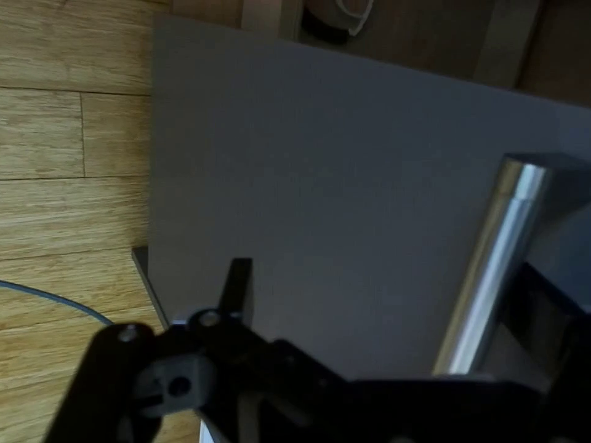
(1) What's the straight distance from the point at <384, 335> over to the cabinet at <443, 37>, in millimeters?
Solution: ~669 millimeters
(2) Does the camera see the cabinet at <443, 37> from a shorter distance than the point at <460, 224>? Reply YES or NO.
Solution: NO
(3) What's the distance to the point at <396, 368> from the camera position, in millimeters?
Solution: ~237 millimeters
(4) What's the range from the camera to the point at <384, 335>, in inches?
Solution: ~9.6 inches
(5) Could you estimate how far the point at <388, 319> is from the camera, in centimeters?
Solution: ~23.9 centimeters
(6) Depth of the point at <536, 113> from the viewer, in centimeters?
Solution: ~16.2 centimeters
